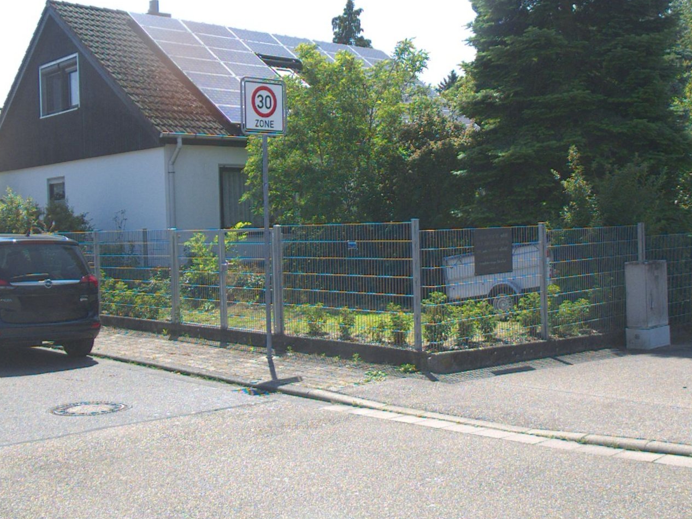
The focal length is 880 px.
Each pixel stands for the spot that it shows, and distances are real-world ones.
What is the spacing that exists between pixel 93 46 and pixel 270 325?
10.8 meters

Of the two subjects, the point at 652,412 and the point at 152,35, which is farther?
the point at 152,35

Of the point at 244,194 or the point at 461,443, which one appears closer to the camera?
the point at 461,443

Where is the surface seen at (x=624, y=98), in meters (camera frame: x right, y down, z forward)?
(4.89, -2.70, 15.48)

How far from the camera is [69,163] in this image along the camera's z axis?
22.6 metres

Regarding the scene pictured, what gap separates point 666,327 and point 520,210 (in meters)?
4.54

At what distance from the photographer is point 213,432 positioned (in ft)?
23.8

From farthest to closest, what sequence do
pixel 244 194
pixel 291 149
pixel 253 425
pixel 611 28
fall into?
pixel 244 194, pixel 291 149, pixel 611 28, pixel 253 425

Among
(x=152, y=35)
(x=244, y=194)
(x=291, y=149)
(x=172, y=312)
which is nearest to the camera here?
(x=172, y=312)

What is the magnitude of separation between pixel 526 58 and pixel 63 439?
11.3 m

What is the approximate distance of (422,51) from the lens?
736 inches

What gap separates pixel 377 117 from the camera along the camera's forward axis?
18.1 meters

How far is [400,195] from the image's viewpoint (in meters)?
18.2

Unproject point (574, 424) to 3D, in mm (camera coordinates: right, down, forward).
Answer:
(1844, 1271, 7171)

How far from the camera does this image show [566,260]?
13589 mm

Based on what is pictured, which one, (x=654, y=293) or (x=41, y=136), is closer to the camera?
(x=654, y=293)

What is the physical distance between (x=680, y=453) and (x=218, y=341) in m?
7.86

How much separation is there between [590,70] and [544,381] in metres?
9.26

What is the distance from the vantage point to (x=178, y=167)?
1940cm

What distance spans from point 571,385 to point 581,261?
4.94 metres

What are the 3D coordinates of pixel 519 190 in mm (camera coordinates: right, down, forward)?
(3156, -1188, 16017)

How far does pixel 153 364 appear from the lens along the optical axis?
11.3 m

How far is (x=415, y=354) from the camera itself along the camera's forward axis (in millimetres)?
9996
